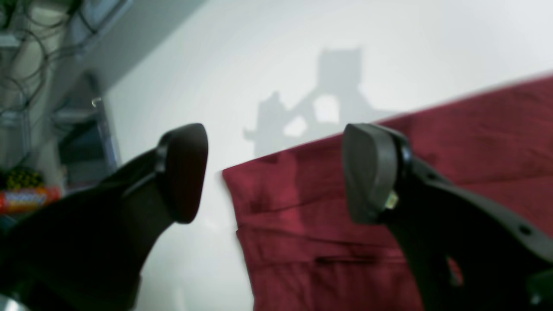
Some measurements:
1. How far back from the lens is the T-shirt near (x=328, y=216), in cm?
Looking through the camera, the T-shirt near (x=328, y=216) is about 24.8 centimetres away.
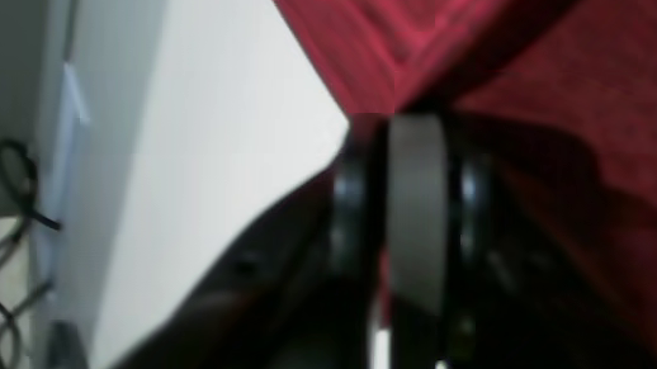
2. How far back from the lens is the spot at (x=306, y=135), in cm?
Looking through the camera, the spot at (x=306, y=135) is about 26.3 centimetres away.
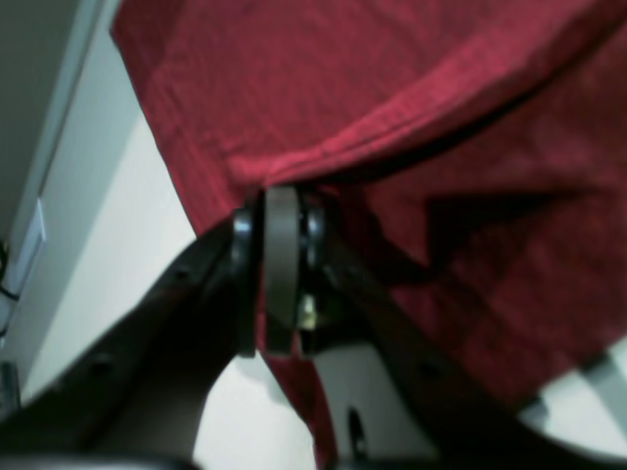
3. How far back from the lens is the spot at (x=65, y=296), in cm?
Looking through the camera, the spot at (x=65, y=296) is about 38.1 centimetres away.
